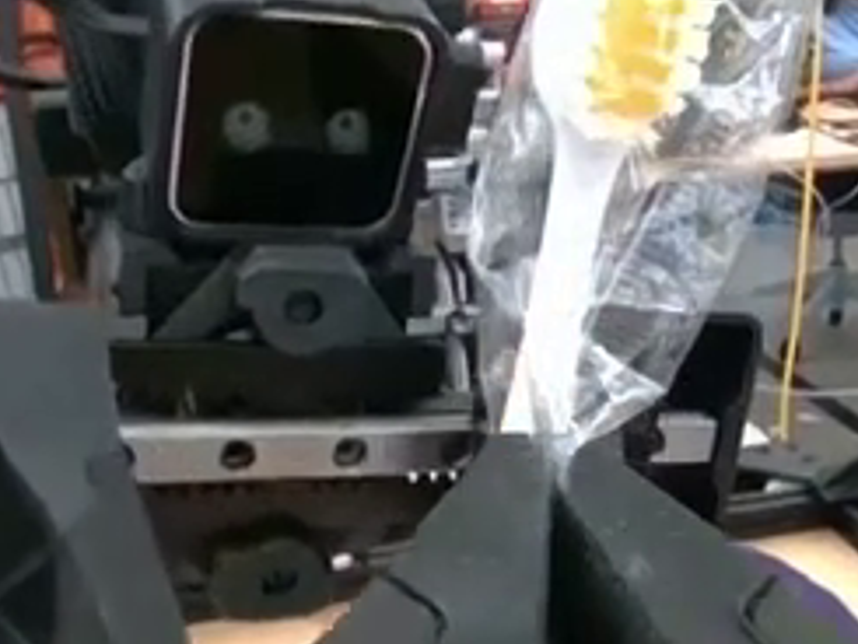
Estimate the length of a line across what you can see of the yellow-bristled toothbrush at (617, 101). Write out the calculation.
True size ≈ 1.2 cm
Edges: (532, 79), (671, 116)
Size in pixels = √((671 − 532)² + (116 − 79)²) = 144 px
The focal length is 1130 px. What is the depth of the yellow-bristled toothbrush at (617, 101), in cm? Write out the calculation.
Depth = focal length × true size / size in pixels = 1130 × 1.2 / 144 = 9.4 cm
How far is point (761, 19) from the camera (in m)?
0.096
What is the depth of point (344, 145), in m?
0.209
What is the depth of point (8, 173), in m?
2.484
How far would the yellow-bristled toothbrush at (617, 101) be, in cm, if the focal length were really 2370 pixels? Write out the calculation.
Depth = focal length × true size / size in pixels = 2370 × 1.2 / 144 = 19.8 cm
